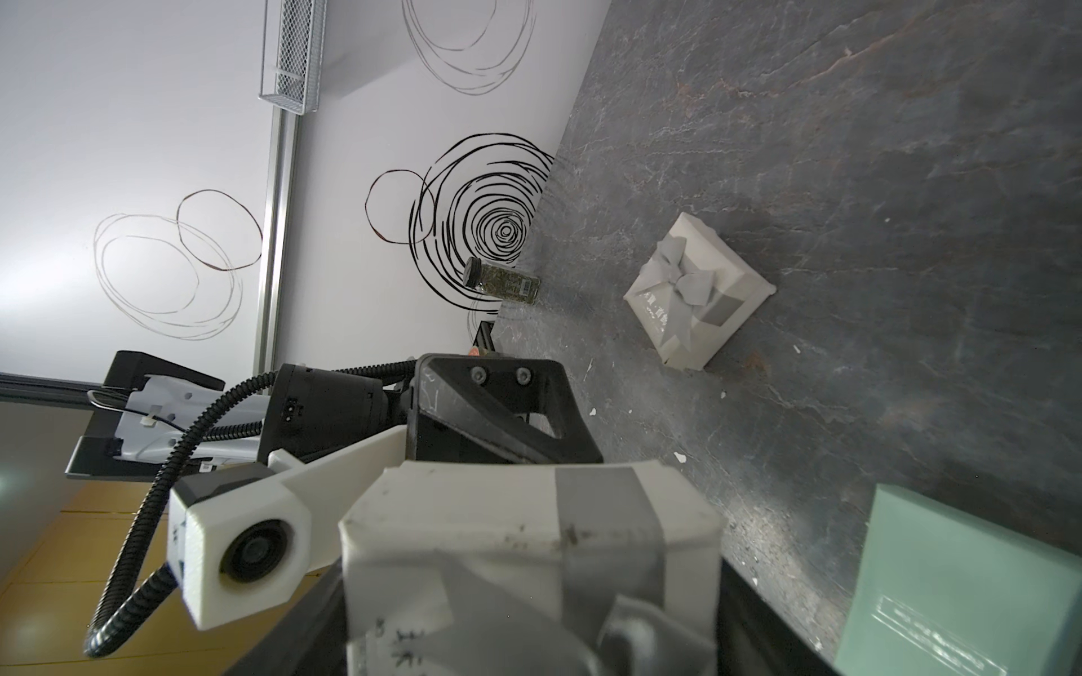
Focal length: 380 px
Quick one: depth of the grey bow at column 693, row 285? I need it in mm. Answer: 237 mm.
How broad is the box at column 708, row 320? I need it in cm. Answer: 7.2 cm.
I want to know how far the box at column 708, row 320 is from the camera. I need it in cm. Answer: 23.7 cm.
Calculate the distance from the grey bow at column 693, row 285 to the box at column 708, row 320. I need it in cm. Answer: 2.2 cm.
